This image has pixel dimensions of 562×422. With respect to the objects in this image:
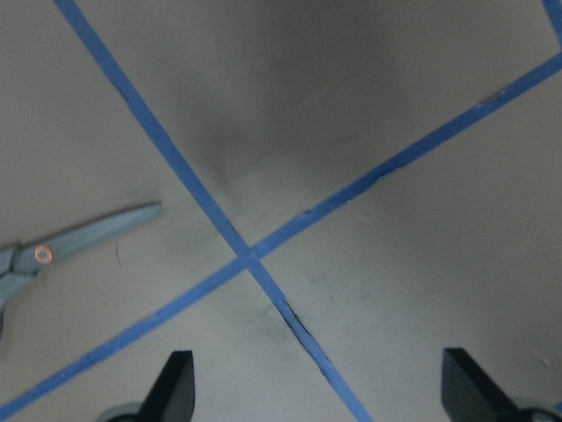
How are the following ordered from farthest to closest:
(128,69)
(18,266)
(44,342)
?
(44,342) → (18,266) → (128,69)

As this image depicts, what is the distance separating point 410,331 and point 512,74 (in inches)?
7.23

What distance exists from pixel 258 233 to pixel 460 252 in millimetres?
139

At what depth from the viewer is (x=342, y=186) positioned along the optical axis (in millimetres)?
265

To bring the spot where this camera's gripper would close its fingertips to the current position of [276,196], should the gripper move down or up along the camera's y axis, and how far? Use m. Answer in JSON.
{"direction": "up", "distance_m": 0.068}

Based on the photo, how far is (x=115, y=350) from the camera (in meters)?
0.289

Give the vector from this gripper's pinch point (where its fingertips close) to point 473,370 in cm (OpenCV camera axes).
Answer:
(4.7, -0.8, -3.4)

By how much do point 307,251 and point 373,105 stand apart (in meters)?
0.103

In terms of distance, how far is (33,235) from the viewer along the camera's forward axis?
26.6 centimetres

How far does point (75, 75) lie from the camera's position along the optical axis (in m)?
0.242

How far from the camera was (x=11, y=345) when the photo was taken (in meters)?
0.285

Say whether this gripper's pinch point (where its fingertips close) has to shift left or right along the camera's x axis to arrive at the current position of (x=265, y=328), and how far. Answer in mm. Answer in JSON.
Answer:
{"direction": "left", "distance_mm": 26}

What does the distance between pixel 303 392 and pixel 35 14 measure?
30.4cm

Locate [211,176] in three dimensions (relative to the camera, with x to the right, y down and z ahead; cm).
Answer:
(-4.7, -2.2, 26.0)

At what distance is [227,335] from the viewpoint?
28.9 cm

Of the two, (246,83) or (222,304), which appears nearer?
(246,83)

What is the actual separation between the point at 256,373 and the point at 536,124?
0.255 meters

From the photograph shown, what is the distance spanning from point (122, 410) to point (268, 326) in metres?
0.126

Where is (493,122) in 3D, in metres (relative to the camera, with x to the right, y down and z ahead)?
(0.132, -0.056, 0.258)

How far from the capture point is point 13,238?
10.47 inches

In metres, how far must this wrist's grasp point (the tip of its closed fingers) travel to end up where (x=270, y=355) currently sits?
0.144

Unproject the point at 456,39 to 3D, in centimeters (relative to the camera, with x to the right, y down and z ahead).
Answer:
(10.3, -10.3, 24.5)

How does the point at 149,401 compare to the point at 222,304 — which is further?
the point at 222,304

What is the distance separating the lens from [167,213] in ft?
0.870

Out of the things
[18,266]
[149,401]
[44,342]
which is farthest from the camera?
[44,342]

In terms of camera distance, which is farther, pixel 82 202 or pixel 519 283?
pixel 519 283

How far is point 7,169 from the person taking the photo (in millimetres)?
255
